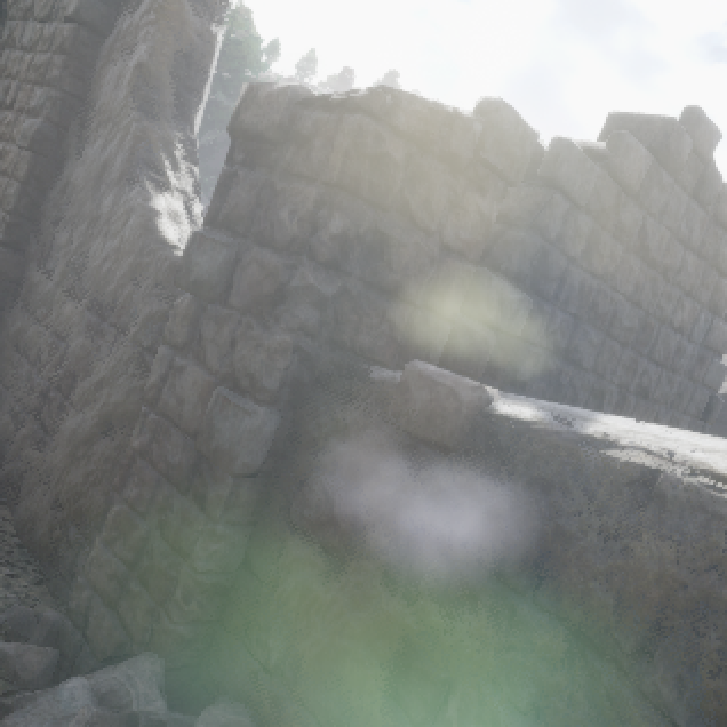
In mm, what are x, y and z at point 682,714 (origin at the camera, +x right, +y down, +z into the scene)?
(1233, 1355, 2618)

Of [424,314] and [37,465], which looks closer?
[424,314]

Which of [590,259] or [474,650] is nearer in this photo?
[474,650]

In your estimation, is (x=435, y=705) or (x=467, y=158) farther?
(x=467, y=158)

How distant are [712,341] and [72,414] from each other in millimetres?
7085

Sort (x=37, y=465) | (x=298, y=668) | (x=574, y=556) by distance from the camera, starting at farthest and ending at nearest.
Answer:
(x=37, y=465), (x=298, y=668), (x=574, y=556)

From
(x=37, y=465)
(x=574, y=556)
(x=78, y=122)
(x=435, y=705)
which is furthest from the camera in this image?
(x=78, y=122)

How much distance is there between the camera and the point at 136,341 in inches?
254

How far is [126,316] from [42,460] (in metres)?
1.65

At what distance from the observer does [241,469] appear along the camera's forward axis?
14.5ft

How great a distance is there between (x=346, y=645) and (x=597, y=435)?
1726 millimetres

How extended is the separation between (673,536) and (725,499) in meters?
0.25

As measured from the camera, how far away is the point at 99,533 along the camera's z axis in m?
5.46

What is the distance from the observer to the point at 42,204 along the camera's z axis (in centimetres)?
877

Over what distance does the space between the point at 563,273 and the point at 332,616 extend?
12.4ft

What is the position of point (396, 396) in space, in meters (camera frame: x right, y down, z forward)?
(0.20, 0.19, 4.02)

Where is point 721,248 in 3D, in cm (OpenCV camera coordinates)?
(406, -130, 790)

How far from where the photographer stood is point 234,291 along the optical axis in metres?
4.80

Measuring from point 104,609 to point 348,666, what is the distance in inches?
87.2

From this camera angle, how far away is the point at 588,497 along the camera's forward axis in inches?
123

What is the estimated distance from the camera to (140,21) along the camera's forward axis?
310 inches

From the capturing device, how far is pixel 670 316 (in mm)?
7748

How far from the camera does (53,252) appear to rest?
831 centimetres
